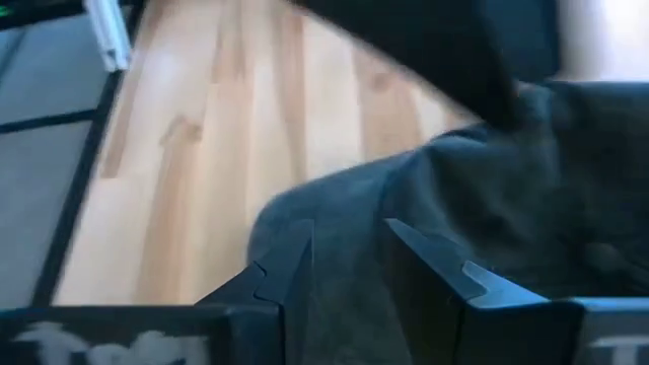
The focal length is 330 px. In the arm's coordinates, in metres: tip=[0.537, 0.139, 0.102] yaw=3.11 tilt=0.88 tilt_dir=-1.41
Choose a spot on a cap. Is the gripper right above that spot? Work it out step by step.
Cap: pixel (487, 204)
Going straight down, the gripper lands at: (378, 294)
Gap right in the picture ≈ 0.068 m
Gap up in the picture ≈ 0.046 m
Picture right, in the arm's axes = (cos(yaw), sin(yaw)) = (cos(3.11), sin(3.11)) = (-1.000, 0.032)
Picture up, in the arm's axes = (-sin(yaw), cos(yaw)) = (-0.032, -1.000)
Move = gap right * picture right + gap up * picture up = 0.068 * (-1.000, 0.032) + 0.046 * (-0.032, -1.000) = (-0.069, -0.044) m
Goal = tip + move = (0.537, 0.139) + (-0.069, -0.044) = (0.468, 0.095) m
Distance to move = sqrt((-0.069)^2 + (-0.044)^2) = 0.082 m
Lined up (within 0.02 m)? 0.082 >= 0.02, so no
